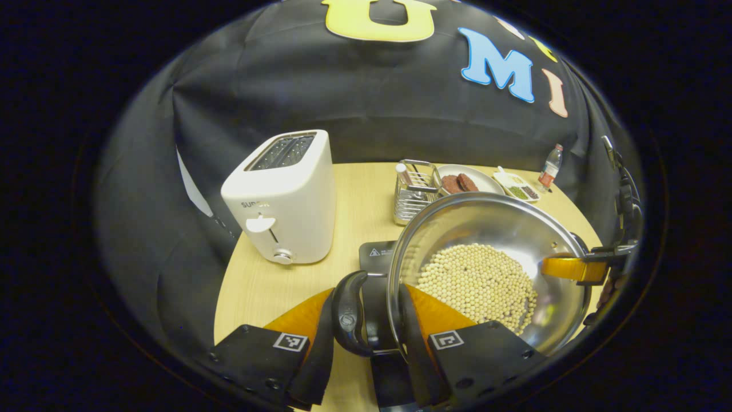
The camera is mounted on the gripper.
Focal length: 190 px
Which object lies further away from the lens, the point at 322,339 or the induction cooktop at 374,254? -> the induction cooktop at 374,254
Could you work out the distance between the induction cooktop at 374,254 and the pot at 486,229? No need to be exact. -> Around 171 millimeters.
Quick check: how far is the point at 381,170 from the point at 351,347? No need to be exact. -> Roughly 518 millimeters.
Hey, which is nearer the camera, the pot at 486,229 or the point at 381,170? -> Closer: the pot at 486,229
